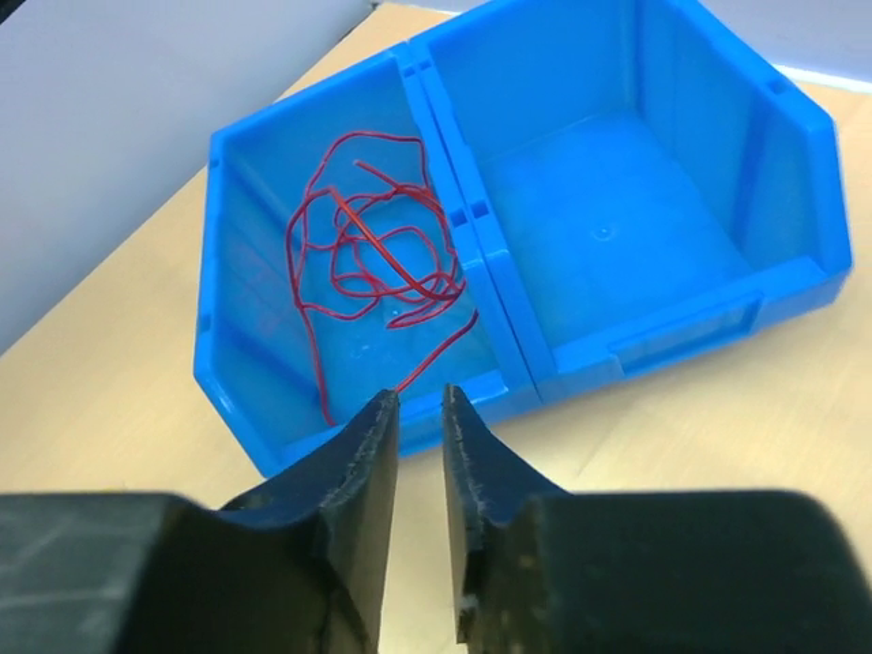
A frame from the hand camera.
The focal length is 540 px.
Q1. Distance between end-effector fingertips and the larger blue two-part bin at (x=649, y=180), in mm? A rough figure will do.
A1. 284

